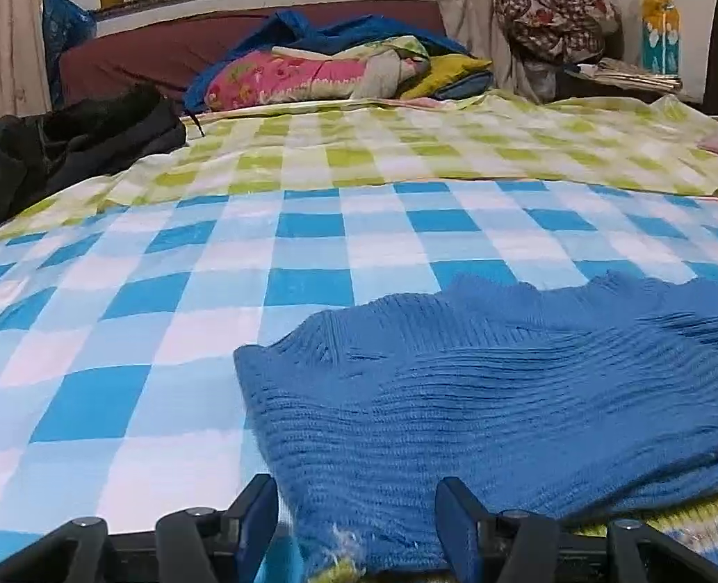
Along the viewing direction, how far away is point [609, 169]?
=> 0.623 m
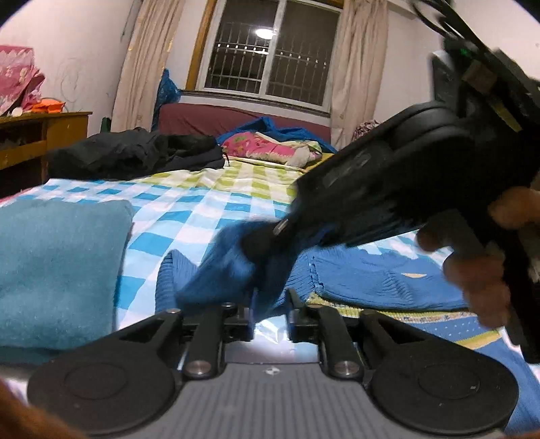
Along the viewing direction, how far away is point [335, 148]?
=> 2.116 m
